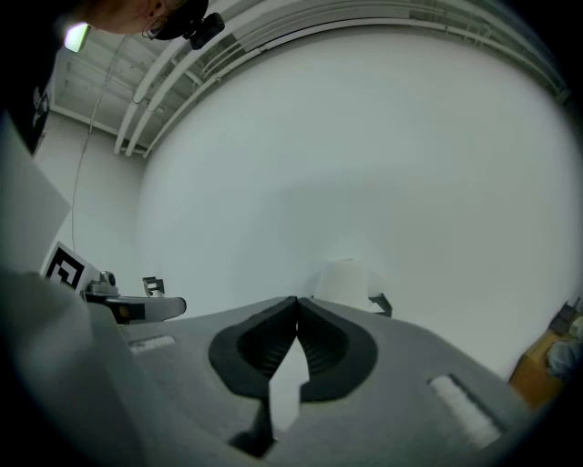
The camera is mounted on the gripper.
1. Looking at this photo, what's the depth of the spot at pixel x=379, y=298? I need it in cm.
approx. 25.9 cm
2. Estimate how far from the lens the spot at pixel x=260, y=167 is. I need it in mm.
approx. 414 mm
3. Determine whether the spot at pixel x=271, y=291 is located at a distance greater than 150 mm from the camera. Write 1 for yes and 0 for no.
1
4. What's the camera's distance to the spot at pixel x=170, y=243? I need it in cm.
approx. 61.8 cm
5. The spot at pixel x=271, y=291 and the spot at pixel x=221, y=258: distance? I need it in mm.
approx. 216 mm
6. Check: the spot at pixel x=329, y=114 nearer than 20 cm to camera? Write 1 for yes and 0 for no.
0
